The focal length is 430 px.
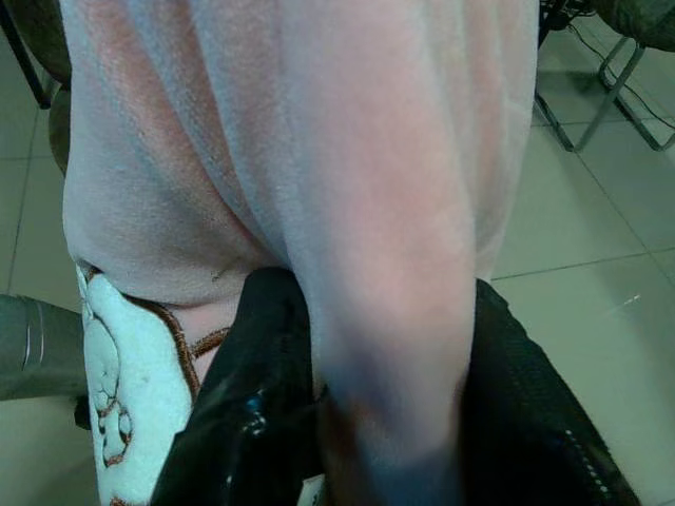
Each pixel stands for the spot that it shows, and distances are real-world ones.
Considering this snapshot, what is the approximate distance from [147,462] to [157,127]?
7.5 cm

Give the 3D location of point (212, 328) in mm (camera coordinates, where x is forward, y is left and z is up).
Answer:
(100, 29, -18)

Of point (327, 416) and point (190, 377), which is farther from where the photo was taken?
point (190, 377)

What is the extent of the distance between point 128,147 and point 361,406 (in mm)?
61

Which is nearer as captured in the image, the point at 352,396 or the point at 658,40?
the point at 352,396

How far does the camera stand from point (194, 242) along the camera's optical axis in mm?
93

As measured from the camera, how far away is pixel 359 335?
60 mm

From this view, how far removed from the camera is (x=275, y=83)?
2.25 inches

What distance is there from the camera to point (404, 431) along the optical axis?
62 millimetres

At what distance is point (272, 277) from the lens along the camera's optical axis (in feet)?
0.27

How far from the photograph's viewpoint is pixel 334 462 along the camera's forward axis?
0.07m

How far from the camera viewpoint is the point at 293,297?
72 mm

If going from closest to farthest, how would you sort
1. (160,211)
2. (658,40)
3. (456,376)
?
(456,376) → (160,211) → (658,40)

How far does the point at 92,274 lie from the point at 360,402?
3.64 inches

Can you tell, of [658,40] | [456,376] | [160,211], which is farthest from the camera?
[658,40]

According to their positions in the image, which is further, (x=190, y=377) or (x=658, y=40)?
(x=658, y=40)

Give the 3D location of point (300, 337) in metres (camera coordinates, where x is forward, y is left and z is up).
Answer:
(0.064, 0.005, -0.013)

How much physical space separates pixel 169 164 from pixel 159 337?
0.05 meters

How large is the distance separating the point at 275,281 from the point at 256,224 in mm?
12

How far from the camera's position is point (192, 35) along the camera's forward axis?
2.38 inches

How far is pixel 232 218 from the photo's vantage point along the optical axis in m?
0.08

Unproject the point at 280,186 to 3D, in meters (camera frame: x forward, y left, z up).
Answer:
(0.063, 0.008, 0.009)

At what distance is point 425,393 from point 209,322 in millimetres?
59
